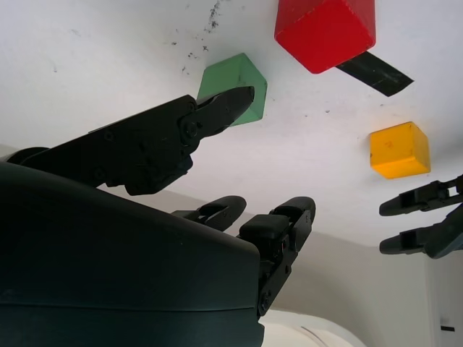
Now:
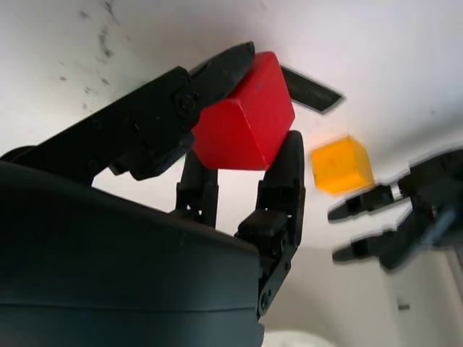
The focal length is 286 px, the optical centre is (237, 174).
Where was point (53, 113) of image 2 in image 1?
[158, 71]
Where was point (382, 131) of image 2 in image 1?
[447, 121]
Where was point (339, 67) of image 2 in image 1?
[411, 52]
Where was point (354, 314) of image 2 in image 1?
[388, 319]
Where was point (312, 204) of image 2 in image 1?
[364, 191]
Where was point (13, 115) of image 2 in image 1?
[129, 70]
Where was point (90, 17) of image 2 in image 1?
out of view
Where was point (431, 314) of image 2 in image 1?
out of view
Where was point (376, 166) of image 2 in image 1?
[436, 158]
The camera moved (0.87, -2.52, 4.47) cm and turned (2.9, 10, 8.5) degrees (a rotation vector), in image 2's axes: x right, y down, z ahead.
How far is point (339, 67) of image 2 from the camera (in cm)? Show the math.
In image 1: (411, 52)
Lens distortion: small
Corrected for the turn = (411, 52) rotated by (-2.9, -10, -8.5) degrees = (330, 59)
Shift in x = 330 - 339 = -9 px, too small to triangulate
Estimated depth: about 20.8 cm
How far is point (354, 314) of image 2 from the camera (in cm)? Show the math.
In image 1: (388, 319)
Lens distortion: small
Corrected for the turn = (388, 319) rotated by (-2.9, -10, -8.5) degrees = (351, 306)
Shift in y = 306 - 314 = -8 px, too small to triangulate
Estimated depth: about 145.4 cm
